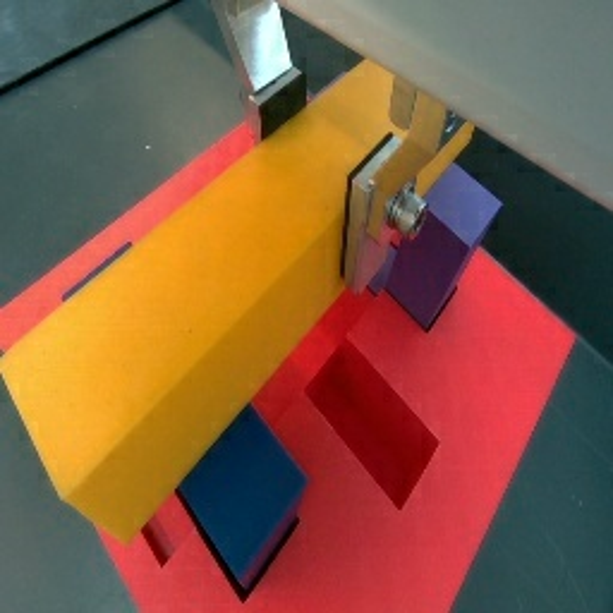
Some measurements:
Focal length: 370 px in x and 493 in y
**Question:** Tell me the distance from the viewpoint to pixel (317,223).
**Answer:** 113 mm

**Question:** Tell me the distance from the viewpoint to pixel (532,393).
**Answer:** 196 mm

**Question:** Tell me the distance from the viewpoint to pixel (484,506).
**Answer:** 172 mm

**Question:** Tell me the distance from the viewpoint to pixel (53,554).
**Answer:** 199 mm

**Question:** Tell me the distance from the viewpoint to pixel (17,46).
**Answer:** 341 mm

**Question:** Tell me the distance from the viewpoint to pixel (252,199).
**Answer:** 115 mm

**Question:** depth of pixel (463,393)
**Answer:** 194 mm

**Question:** How distant is pixel (484,506) from pixel (463,393)?
**Answer:** 42 mm

